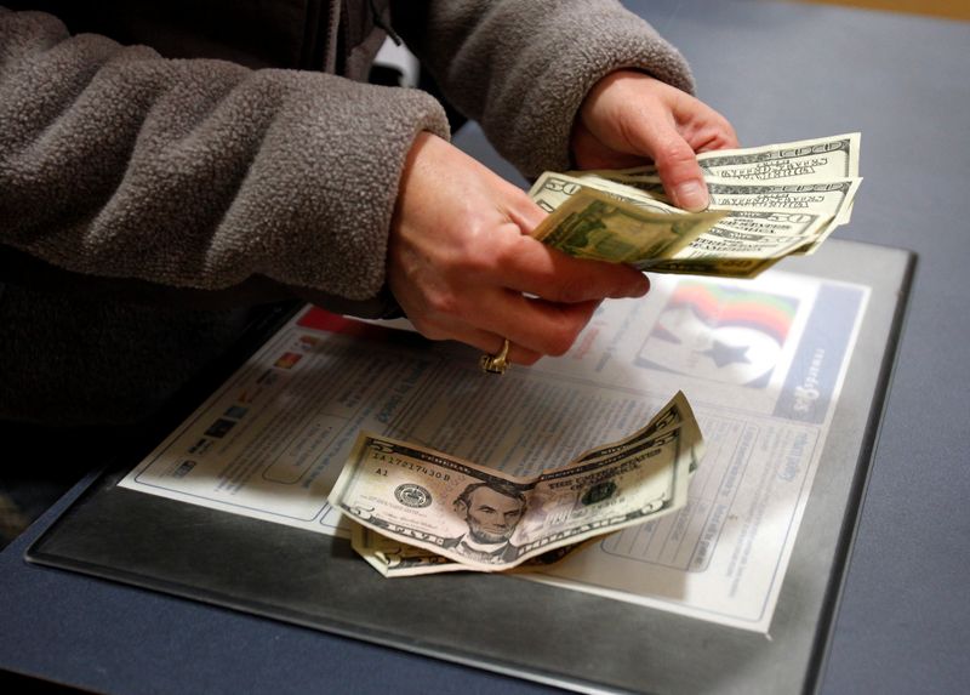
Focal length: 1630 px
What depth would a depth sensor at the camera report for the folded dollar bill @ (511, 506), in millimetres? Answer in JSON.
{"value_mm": 669}
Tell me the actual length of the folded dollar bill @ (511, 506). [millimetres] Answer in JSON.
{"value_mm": 140}
